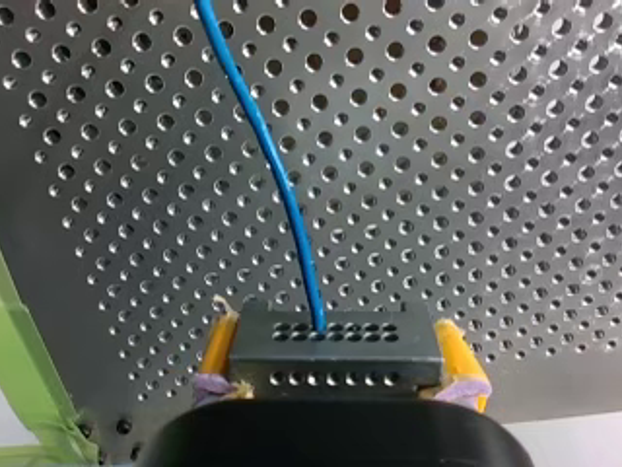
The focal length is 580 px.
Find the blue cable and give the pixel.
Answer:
[290, 195]

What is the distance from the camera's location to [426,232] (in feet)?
1.106

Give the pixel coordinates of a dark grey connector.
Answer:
(337,341)

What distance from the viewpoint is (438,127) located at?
306 millimetres

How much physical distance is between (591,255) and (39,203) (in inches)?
12.45

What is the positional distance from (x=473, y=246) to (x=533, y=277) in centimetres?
4.4

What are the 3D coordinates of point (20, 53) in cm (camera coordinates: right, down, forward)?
(-13.7, -8.5, 28.5)

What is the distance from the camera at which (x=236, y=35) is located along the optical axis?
10.94 inches

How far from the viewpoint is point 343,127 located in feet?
0.998

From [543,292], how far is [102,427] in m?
0.316

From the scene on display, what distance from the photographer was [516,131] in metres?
0.302

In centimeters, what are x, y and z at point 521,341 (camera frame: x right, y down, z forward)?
(13.9, 7.1, 38.0)

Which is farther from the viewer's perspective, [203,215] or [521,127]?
[203,215]

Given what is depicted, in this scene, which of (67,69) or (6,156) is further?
(6,156)

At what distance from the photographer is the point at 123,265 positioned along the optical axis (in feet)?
1.141

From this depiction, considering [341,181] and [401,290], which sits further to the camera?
[401,290]

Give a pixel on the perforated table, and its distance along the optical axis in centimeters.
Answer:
(545, 146), 30.8 centimeters

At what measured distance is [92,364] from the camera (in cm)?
38.8

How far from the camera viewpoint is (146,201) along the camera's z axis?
12.79 inches

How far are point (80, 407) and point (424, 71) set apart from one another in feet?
1.044
